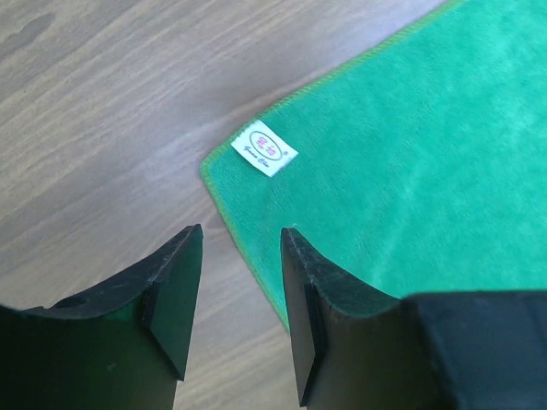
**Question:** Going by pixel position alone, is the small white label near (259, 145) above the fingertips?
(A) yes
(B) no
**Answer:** A

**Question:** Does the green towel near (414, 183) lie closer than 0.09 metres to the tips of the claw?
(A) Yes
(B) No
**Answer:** B

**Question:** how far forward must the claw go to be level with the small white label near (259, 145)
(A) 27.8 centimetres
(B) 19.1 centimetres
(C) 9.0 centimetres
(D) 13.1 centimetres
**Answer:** C

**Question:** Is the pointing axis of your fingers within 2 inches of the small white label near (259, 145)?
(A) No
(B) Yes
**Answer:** B

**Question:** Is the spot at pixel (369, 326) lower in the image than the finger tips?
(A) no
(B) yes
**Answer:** B

